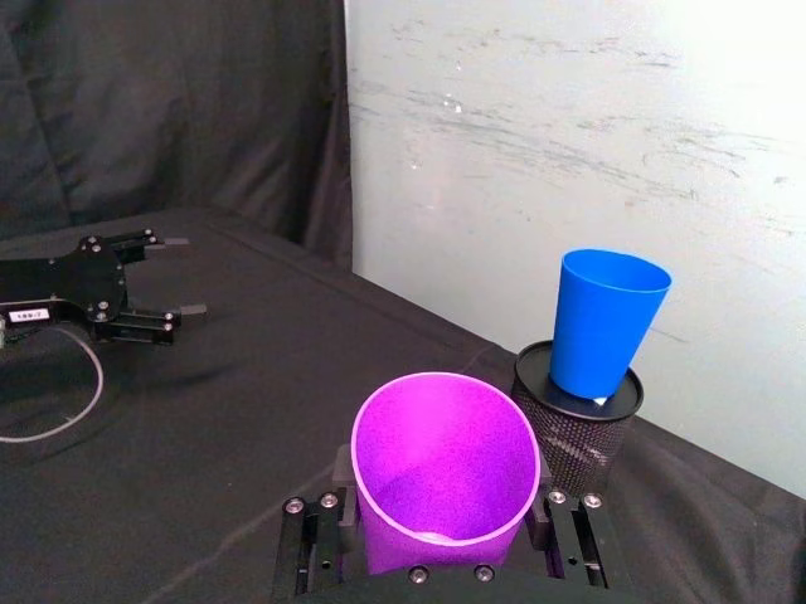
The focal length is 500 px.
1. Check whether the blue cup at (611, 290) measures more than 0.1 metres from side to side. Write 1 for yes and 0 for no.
0
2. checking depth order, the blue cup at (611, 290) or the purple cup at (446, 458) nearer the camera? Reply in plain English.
Between the blue cup at (611, 290) and the purple cup at (446, 458), the one that comes first in depth is the purple cup.
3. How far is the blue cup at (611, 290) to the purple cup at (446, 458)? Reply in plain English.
Measured in 3D, the distance from the blue cup at (611, 290) to the purple cup at (446, 458) is 0.152 metres.
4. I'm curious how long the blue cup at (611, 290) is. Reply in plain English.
A ruler laid along the blue cup at (611, 290) would read about 0.094 metres.
